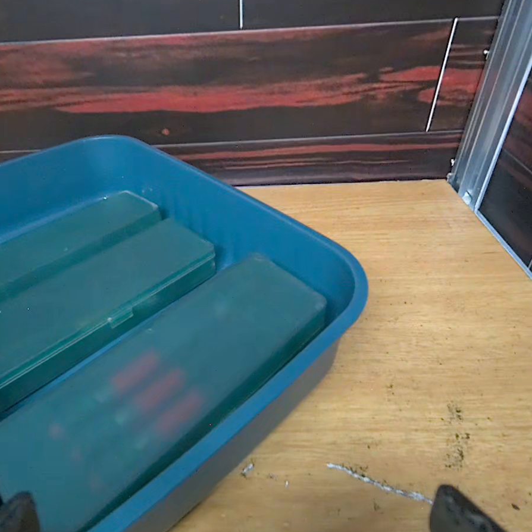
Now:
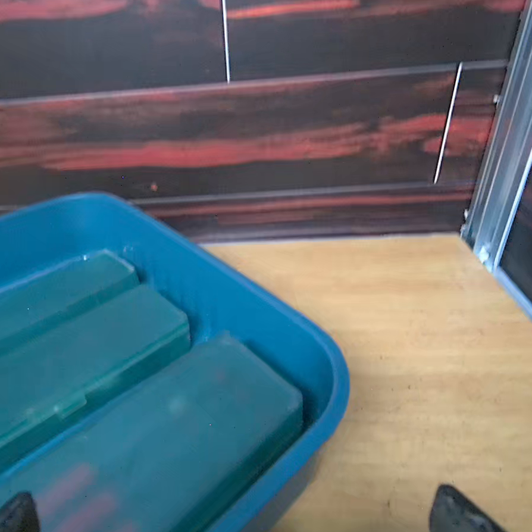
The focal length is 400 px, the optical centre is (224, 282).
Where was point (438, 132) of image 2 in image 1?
[432, 82]
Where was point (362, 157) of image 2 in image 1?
[362, 105]
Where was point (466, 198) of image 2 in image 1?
[454, 146]
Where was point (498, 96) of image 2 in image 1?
[489, 49]
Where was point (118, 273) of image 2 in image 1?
[143, 210]
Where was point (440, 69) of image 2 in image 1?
[437, 21]
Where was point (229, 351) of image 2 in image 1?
[261, 267]
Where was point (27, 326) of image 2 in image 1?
[66, 255]
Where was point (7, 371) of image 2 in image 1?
[57, 291]
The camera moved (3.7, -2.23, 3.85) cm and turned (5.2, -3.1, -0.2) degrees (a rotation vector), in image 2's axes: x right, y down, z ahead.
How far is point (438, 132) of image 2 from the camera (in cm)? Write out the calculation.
Same point in image 1: (432, 82)
Lens distortion: small, but non-square pixels can throw off triangulation
Depth ≈ 41.0 cm
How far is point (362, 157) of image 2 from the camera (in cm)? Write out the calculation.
Same point in image 1: (362, 105)
Lens distortion: small, but non-square pixels can throw off triangulation
Depth ≈ 42.7 cm
